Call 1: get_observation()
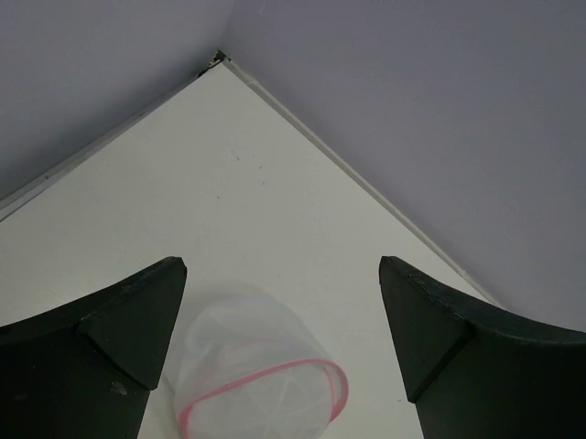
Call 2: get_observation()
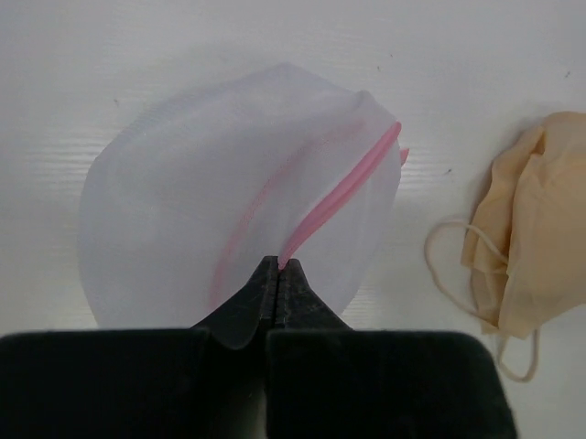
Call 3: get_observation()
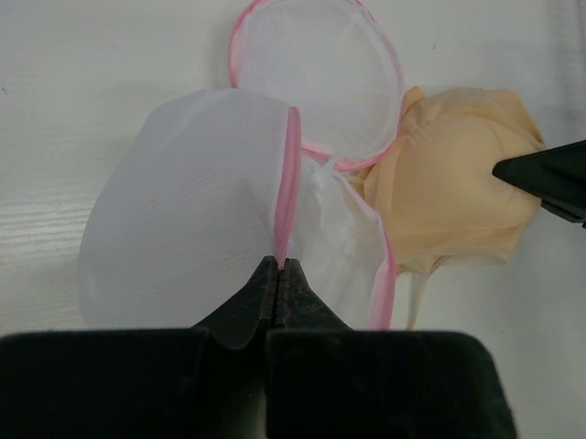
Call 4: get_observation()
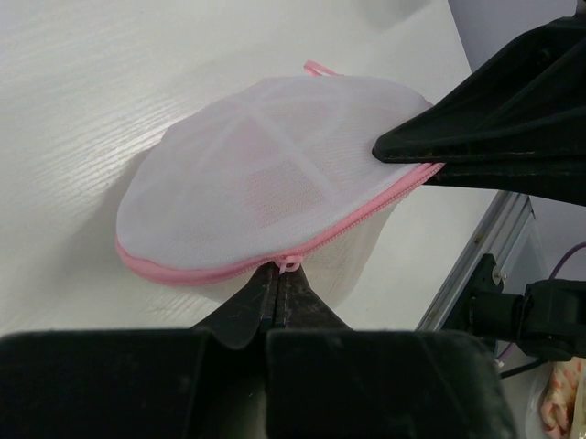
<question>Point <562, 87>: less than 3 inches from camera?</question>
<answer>No</answer>
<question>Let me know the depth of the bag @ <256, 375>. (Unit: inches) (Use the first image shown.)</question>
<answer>Approx. 13.0 inches</answer>
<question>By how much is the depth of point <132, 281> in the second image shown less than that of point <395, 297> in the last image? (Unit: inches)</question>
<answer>6.3 inches</answer>
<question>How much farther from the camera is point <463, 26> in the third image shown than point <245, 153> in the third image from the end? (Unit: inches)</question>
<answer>5.2 inches</answer>
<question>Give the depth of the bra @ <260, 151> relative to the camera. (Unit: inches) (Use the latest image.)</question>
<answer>Approx. 6.1 inches</answer>
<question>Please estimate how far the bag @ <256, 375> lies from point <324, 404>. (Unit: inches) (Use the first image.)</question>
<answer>Approx. 4.2 inches</answer>
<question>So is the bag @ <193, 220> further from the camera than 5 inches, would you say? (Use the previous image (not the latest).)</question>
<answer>Yes</answer>
